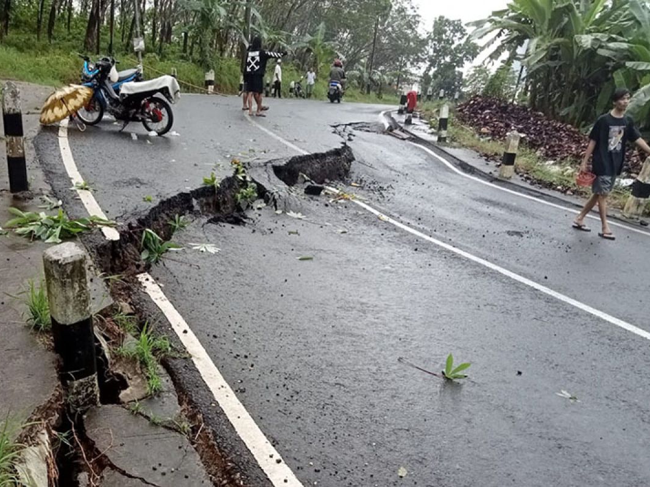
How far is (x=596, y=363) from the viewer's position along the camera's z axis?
4.04 meters

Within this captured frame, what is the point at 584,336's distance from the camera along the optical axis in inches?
176

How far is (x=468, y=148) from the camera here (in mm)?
13629

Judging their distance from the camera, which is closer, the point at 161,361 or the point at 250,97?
the point at 161,361

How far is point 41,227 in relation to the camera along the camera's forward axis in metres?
4.34

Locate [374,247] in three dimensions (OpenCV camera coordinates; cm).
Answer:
(58, 5, 612)

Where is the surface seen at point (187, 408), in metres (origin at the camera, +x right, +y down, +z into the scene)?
(-0.77, 0.92, 2.91)

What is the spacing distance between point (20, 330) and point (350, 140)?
34.0 ft

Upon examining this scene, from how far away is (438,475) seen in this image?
2751 millimetres

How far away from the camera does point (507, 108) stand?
17.1m

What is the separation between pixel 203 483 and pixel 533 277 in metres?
4.38

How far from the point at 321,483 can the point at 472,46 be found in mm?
60824

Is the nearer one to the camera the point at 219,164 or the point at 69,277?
the point at 69,277

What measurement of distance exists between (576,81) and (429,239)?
1101cm

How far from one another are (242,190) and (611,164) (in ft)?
16.9

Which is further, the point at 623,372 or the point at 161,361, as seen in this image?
the point at 623,372

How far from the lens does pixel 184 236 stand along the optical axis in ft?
17.7

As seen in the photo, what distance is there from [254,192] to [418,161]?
19.3 ft

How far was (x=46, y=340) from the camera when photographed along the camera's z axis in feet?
9.62

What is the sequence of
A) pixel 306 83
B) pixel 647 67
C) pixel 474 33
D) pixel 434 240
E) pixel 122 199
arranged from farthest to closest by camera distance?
pixel 306 83 → pixel 474 33 → pixel 647 67 → pixel 434 240 → pixel 122 199

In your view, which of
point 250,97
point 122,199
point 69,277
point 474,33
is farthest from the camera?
point 474,33

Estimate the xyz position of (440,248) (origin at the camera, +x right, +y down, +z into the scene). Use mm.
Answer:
(1398, 62, 6308)

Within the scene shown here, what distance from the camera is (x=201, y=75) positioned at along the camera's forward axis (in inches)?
919
